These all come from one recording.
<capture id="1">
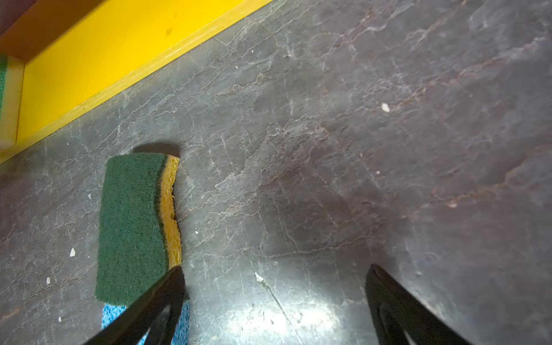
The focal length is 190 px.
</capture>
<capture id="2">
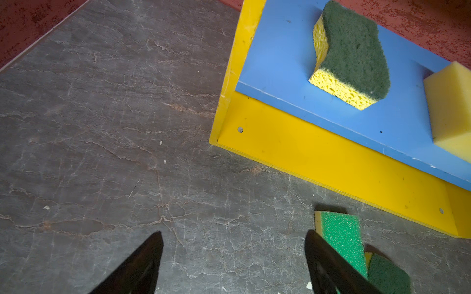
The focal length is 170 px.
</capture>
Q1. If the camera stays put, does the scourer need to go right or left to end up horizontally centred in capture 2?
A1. Left.

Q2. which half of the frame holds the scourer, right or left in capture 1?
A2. Left.

